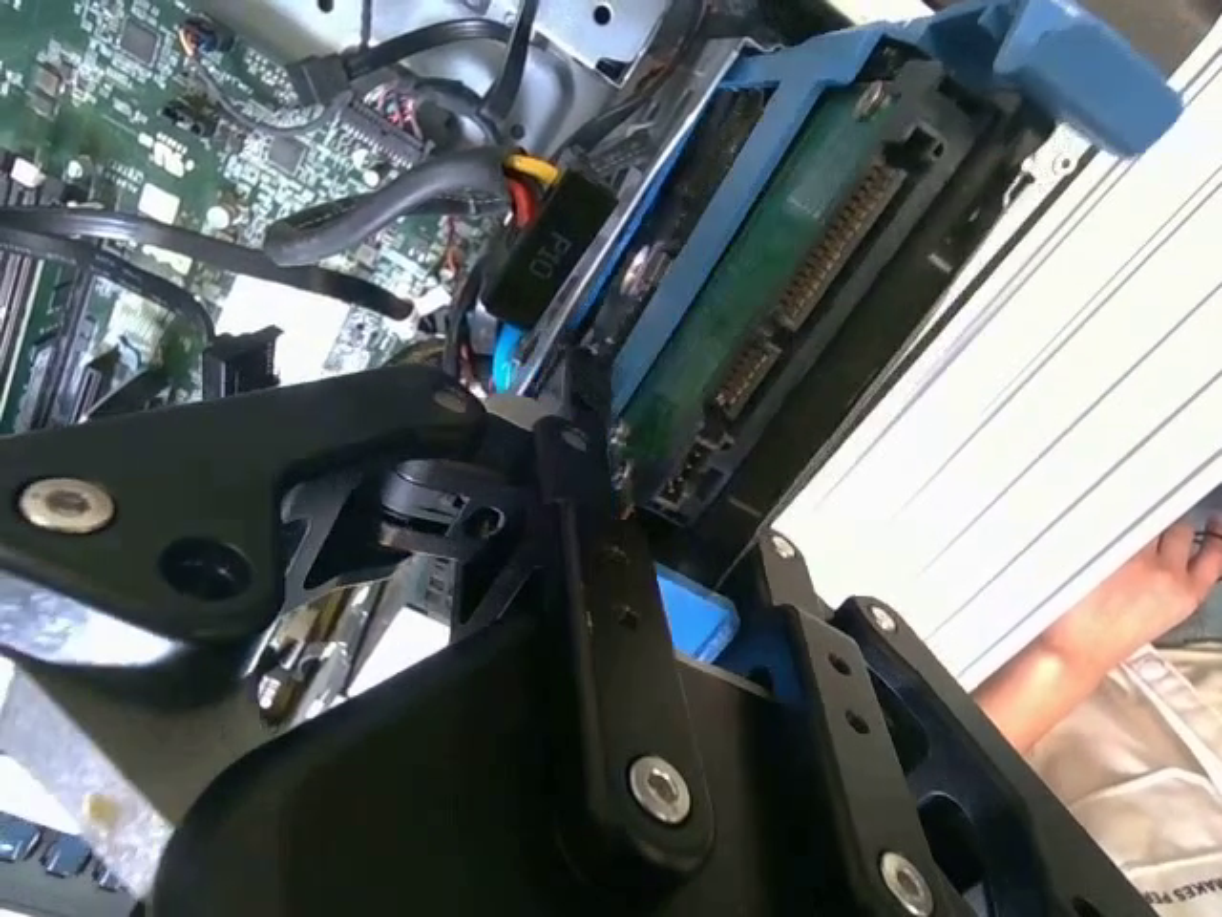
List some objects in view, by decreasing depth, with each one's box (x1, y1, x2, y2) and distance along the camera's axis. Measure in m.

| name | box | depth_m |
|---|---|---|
| green motherboard | [0, 0, 483, 432] | 0.280 |
| black cable | [187, 52, 351, 138] | 0.275 |
| black cable | [342, 17, 512, 82] | 0.260 |
| black cable | [441, 258, 485, 378] | 0.242 |
| black cable | [481, 0, 538, 124] | 0.221 |
| black cable | [0, 206, 414, 321] | 0.178 |
| black cable | [0, 225, 216, 342] | 0.172 |
| green motherboard | [624, 88, 903, 474] | 0.102 |

